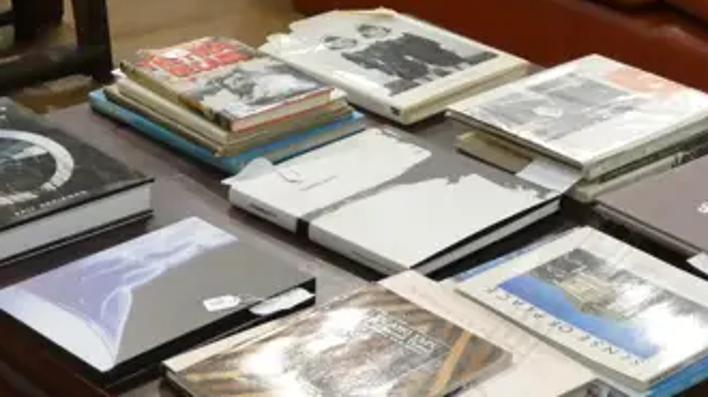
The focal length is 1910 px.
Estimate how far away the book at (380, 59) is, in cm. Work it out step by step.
Endpoints: (261, 48), (529, 69)
Real size ≈ 38.9 cm
Size in pixels = √((529 - 261)² + (69 - 48)²) = 269 px
Distance from the camera = focal length × real size / size in pixels = 1910 × 38.9 / 269 = 276.2 cm
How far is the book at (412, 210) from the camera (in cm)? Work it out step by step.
Endpoints: (228, 180), (558, 206)
Real size ≈ 40.4 cm
Size in pixels = √((558 - 228)² + (206 - 180)²) = 331 px
Distance from the camera = focal length × real size / size in pixels = 1910 × 40.4 / 331 = 233.1 cm
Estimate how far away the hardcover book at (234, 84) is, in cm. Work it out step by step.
Endpoints: (122, 66), (346, 106)
Real size ≈ 30.4 cm
Size in pixels = √((346 - 122)² + (106 - 66)²) = 228 px
Distance from the camera = focal length × real size / size in pixels = 1910 × 30.4 / 228 = 254.7 cm
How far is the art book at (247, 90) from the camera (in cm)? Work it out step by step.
Endpoints: (122, 68), (346, 105)
Real size ≈ 30.4 cm
Size in pixels = √((346 - 122)² + (105 - 68)²) = 227 px
Distance from the camera = focal length × real size / size in pixels = 1910 × 30.4 / 227 = 255.8 cm
